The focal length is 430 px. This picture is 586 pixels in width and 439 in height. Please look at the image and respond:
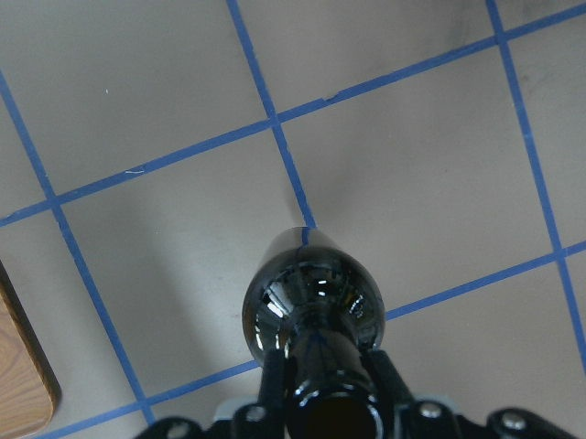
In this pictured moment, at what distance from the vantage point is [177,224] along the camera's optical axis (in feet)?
1.460

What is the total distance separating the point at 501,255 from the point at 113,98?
43.6 centimetres

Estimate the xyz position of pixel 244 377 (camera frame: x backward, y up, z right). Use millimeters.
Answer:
(-472, -175, -55)

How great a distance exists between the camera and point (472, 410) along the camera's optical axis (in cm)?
48.6

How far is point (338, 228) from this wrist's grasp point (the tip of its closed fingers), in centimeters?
29.7

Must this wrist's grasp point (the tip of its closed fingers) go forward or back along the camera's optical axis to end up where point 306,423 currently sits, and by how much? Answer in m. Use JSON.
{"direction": "back", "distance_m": 0.049}

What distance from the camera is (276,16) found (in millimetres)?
419

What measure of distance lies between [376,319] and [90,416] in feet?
1.348

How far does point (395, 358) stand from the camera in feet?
1.553

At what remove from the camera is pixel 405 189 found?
44.7cm

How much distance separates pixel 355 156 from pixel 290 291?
25.7 cm

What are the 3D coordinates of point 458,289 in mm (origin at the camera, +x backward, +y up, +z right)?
(-465, -76, 178)

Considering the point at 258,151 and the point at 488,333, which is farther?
the point at 488,333

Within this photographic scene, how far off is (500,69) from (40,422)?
620mm

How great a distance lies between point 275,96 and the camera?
43.0 cm

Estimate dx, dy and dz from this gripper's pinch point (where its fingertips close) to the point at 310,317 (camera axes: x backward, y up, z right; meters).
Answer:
(-0.033, 0.013, -0.005)

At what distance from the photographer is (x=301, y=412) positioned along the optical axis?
0.378 feet

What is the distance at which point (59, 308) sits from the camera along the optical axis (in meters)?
0.453

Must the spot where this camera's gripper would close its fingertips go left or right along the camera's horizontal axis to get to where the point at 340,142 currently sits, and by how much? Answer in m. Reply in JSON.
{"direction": "right", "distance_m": 0.035}

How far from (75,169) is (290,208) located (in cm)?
22.3

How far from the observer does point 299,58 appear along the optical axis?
0.425 meters

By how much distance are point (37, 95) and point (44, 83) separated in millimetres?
14

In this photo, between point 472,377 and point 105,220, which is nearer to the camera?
point 105,220

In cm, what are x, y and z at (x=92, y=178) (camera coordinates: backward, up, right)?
(-43.6, 4.2, -20.7)
